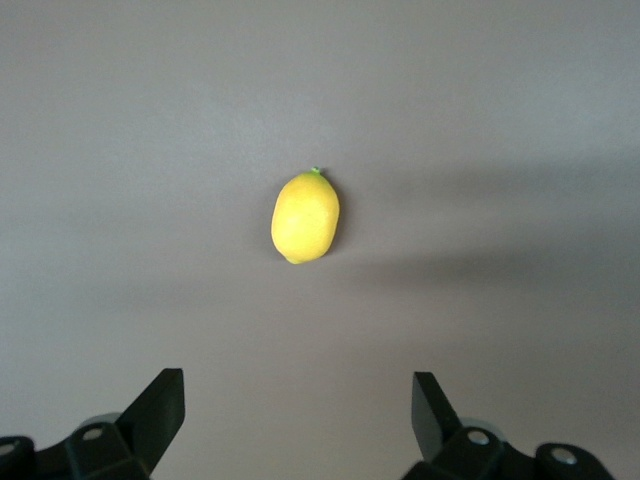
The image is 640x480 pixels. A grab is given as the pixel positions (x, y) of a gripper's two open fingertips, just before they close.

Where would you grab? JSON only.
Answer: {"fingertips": [[276, 182], [338, 250]]}

